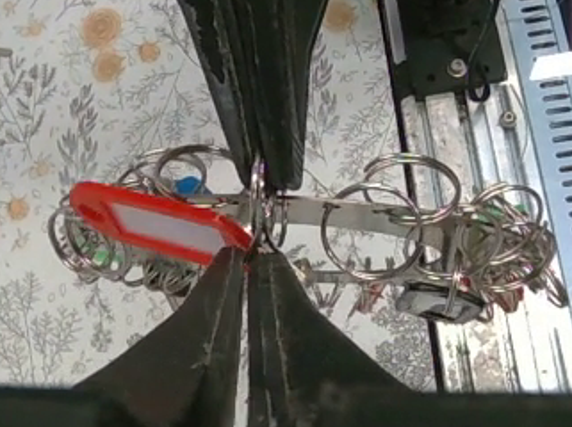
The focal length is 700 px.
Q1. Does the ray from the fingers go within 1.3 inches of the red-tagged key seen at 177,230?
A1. yep

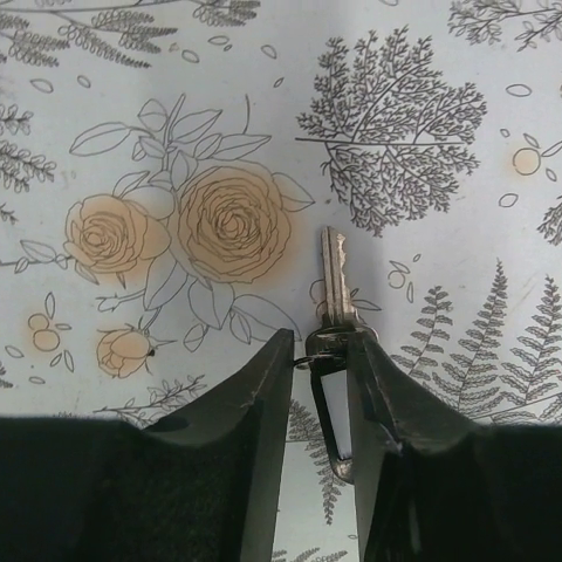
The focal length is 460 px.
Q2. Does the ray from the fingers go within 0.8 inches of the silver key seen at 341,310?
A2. yep

